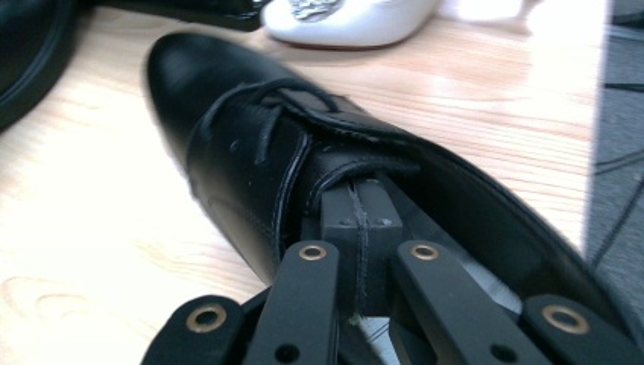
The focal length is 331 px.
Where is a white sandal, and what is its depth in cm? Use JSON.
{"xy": [350, 19], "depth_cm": 21.3}
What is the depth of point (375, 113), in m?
0.217
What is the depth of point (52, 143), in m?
0.245
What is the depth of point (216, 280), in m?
0.186
